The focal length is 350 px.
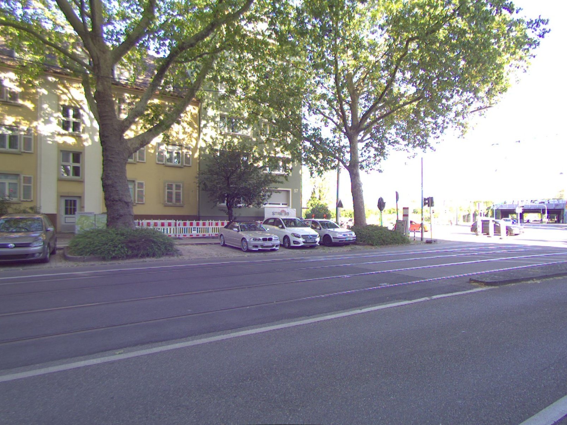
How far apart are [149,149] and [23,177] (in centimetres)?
792

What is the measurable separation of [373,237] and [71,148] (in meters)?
20.3

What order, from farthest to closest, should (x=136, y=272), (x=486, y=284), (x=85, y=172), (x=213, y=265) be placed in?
(x=85, y=172) > (x=213, y=265) > (x=136, y=272) > (x=486, y=284)

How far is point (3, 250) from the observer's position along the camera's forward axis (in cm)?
1062

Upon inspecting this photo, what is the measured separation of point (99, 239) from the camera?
12.8 meters

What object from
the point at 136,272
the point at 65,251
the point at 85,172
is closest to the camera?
the point at 136,272

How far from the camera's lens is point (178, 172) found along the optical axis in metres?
27.3

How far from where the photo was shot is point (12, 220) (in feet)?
41.2

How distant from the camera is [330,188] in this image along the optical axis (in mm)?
68677

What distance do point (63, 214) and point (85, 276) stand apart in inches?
725

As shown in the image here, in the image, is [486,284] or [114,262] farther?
[114,262]

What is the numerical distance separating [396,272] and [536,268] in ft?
12.0

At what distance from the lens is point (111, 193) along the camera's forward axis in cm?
1401

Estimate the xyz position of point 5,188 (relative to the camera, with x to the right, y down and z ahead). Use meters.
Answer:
(-17.20, -1.41, 21.70)

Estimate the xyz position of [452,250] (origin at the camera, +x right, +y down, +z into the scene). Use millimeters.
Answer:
(7155, 1546, 14755)

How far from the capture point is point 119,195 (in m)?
14.0

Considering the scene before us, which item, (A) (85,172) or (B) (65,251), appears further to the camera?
(A) (85,172)

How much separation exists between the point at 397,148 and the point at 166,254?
23.6 metres

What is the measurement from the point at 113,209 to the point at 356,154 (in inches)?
728

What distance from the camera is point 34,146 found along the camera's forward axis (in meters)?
22.3

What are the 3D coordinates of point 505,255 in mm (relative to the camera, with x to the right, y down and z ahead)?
(8296, 1528, 12985)

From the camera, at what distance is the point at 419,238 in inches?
901

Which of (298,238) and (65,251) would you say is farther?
(298,238)
